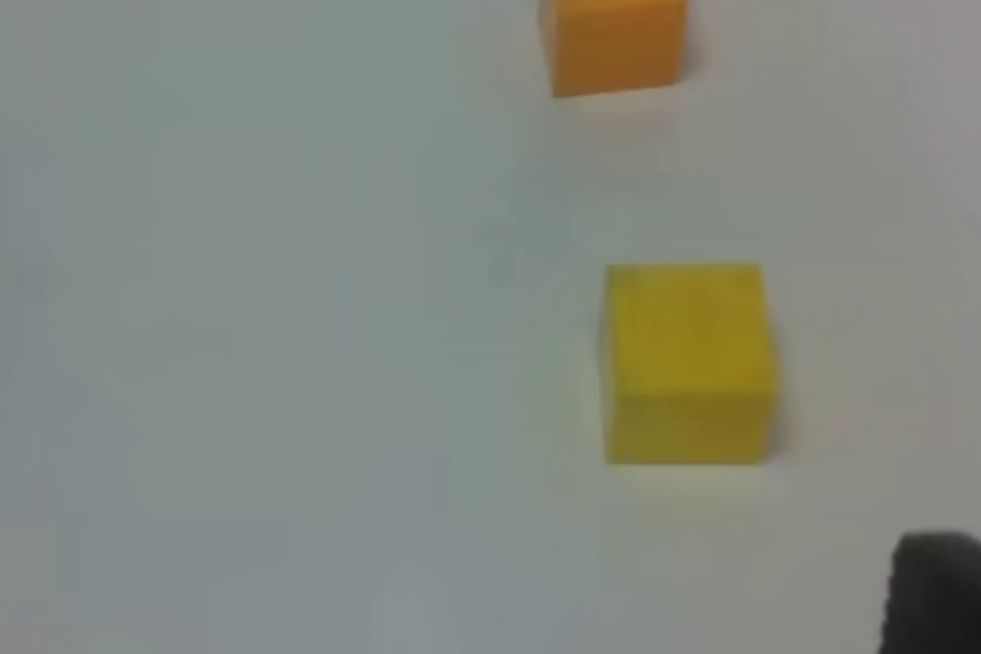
(1) Which has less clearance from the photo's top edge, the yellow cube @ (687, 335) or the orange block @ (615, 3)?
Solution: the orange block
(2) Which thirds line could the yellow cube @ (687, 335) reach without crossing the centre of the frame: left or right?
Solution: right
(3) When adding a border on one side to centre the yellow cube @ (687, 335), which side gets the border, left or right?
Solution: right
